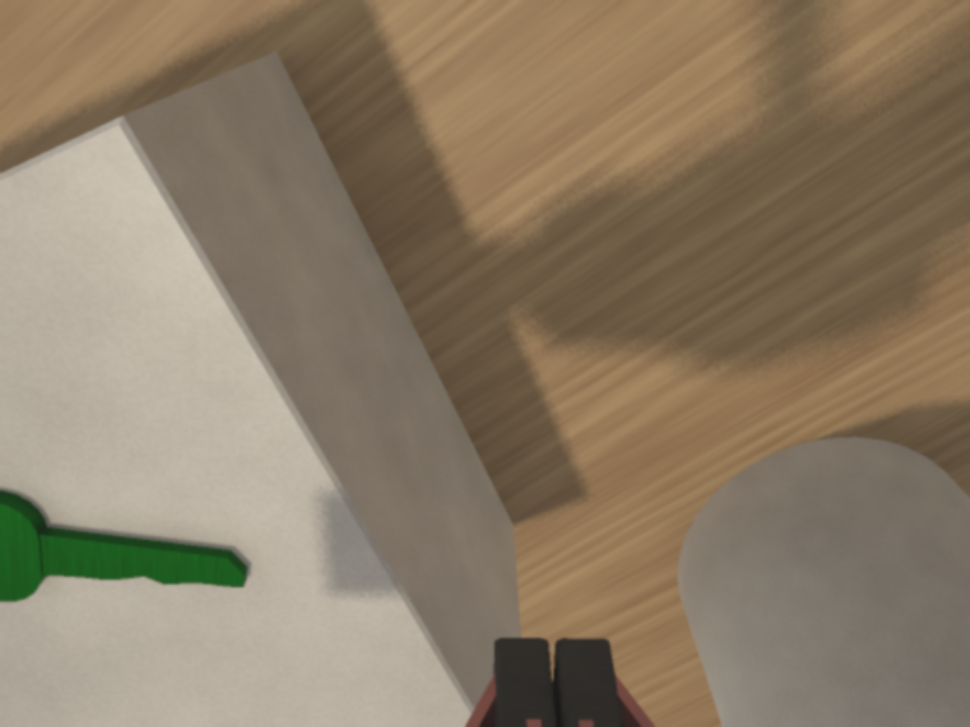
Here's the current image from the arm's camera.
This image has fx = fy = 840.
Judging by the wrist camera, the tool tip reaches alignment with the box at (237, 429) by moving up.
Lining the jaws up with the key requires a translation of 0.073 m to the left and 0.009 m up.
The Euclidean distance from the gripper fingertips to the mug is 0.098 m.
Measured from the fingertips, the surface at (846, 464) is 0.138 m away.
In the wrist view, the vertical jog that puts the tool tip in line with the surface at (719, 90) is 0.066 m up.
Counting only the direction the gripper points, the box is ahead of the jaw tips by 0.018 m.
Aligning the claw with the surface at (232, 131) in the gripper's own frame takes 0.055 m to the left and 0.069 m up.
